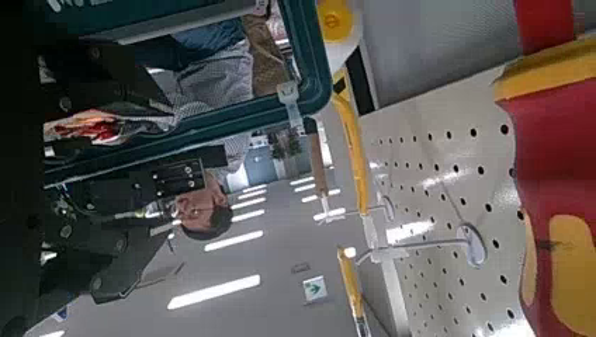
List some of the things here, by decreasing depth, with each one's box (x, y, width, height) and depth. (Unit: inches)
- ceiling light: [167, 275, 93, 35]; 124.9 in
- yellow handled tool: [337, 247, 33, 90]; 16.0 in
- white pegboard: [360, 69, 174, 268]; 10.4 in
- metal pegboard hook: [357, 223, 131, 45]; 10.0 in
- red and yellow object: [495, 38, 101, 299]; 2.5 in

